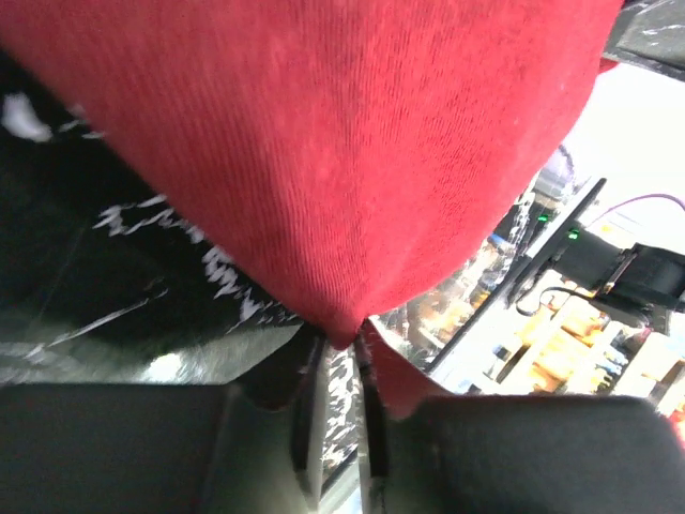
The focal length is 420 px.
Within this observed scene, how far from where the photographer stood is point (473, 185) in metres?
0.13

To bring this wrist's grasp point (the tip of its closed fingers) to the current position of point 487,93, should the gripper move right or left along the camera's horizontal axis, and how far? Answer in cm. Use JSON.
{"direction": "right", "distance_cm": 4.1}

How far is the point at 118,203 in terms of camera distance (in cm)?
7.0

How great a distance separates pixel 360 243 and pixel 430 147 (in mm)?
32

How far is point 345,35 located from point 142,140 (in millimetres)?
41

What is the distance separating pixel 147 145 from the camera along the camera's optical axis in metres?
0.07

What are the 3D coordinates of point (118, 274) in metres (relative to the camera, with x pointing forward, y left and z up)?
(0.078, 0.042, -0.003)

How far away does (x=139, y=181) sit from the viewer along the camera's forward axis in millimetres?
70

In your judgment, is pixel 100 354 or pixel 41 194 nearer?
pixel 41 194

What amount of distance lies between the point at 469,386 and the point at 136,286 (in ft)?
2.89

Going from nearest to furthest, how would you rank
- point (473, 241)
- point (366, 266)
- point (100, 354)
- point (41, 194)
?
point (41, 194)
point (100, 354)
point (366, 266)
point (473, 241)

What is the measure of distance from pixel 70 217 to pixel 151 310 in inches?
1.18

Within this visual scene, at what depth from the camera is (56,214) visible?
63mm

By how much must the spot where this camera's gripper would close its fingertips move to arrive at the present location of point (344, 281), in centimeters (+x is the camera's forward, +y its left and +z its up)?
(-3.6, -0.2, 1.4)

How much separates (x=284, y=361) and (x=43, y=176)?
5.6 centimetres

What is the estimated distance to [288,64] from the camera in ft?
0.24

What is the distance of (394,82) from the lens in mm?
90

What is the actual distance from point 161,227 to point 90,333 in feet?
0.08

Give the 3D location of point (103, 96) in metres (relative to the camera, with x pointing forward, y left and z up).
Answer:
(0.057, 0.033, 0.023)

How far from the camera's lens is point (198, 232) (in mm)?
87

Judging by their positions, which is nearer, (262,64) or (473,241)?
(262,64)

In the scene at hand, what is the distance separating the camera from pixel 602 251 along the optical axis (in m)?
0.47

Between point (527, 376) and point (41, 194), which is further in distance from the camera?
point (527, 376)

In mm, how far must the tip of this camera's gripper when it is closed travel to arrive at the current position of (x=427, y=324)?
169

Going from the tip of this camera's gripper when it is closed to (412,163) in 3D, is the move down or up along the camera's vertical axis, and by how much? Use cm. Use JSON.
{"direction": "up", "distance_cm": 4.5}

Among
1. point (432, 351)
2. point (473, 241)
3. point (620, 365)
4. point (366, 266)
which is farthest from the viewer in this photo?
point (620, 365)

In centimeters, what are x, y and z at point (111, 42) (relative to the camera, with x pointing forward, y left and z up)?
(5.3, 3.0, 2.8)
